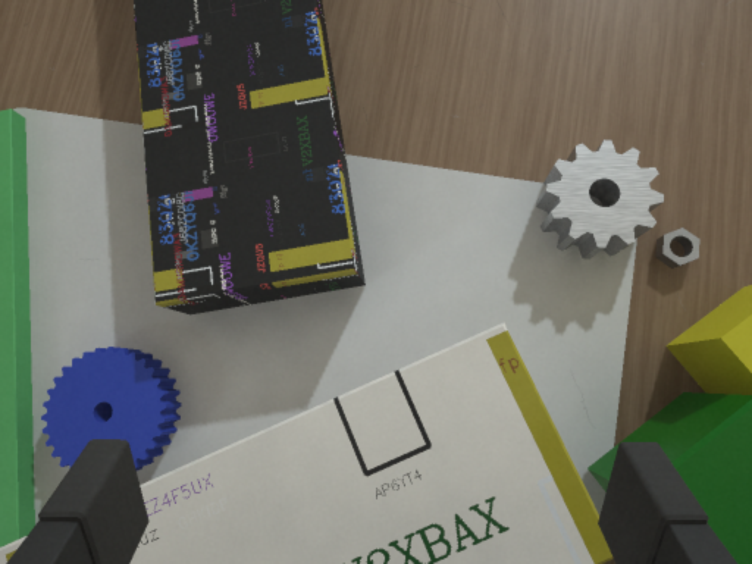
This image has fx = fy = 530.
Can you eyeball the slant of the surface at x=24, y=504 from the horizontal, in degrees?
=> roughly 87°
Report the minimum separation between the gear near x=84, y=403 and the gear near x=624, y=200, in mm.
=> roughly 159 millimetres
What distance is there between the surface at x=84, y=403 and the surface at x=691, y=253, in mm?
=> roughly 236 millimetres
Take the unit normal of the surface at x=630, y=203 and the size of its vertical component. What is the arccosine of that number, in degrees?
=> roughly 0°
